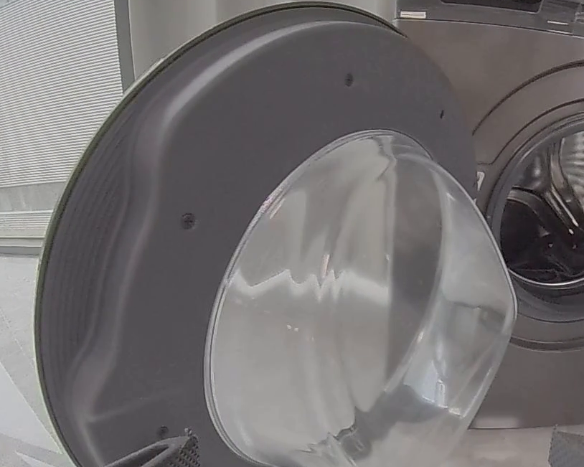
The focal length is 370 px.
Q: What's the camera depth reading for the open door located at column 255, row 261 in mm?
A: 204 millimeters
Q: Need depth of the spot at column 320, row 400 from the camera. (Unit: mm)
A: 196 millimeters
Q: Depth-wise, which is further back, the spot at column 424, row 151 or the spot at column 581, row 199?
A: the spot at column 581, row 199
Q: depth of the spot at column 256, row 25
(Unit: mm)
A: 186 millimeters
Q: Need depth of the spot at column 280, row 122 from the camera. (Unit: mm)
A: 196 millimeters
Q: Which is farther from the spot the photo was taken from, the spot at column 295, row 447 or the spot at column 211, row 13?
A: the spot at column 211, row 13
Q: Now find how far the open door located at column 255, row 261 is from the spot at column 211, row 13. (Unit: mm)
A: 928 millimeters
